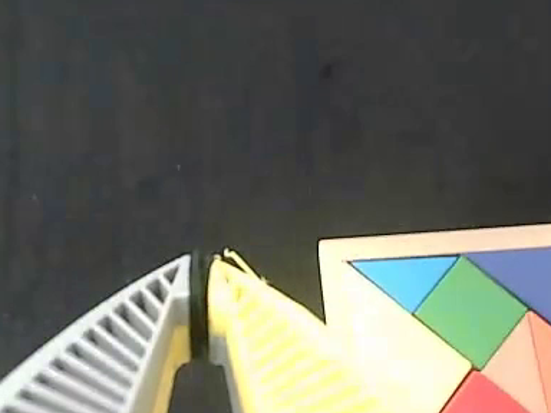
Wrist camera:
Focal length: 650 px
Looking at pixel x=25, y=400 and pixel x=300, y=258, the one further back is pixel x=300, y=258.
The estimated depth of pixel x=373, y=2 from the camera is 346 millimetres.
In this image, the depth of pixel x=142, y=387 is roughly 95 millimetres.
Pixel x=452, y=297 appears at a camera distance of 296 millimetres.
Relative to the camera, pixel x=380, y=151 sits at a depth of 320 millimetres.
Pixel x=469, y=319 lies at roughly 293 millimetres from the camera.
